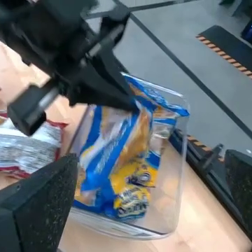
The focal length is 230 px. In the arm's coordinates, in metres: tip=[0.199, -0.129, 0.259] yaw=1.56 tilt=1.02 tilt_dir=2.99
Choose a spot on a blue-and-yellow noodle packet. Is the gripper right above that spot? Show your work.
Blue-and-yellow noodle packet: at (140, 115)
Going straight down, the gripper lands at: (96, 250)
Gap right in the picture ≈ 0.022 m
Gap up in the picture ≈ 0.108 m
Picture right, in the arm's axes = (cos(yaw), sin(yaw)) = (cos(1.56), sin(1.56)) = (0.011, 1.000)
Picture up, in the arm's axes = (-sin(yaw), cos(yaw)) = (-1.000, 0.011)
Move = gap right × picture right + gap up × picture up = 0.022 × (0.011, 1.000) + 0.108 × (-1.000, 0.011) = (-0.108, 0.023) m
Goal = tip + move = (0.199, -0.129) + (-0.108, 0.023) = (0.091, -0.106) m
Length of the move = √((-0.108)² + 0.023²) = 0.110 m
Lined up (within 0.02 m)? 0.110 ≥ 0.02, so no
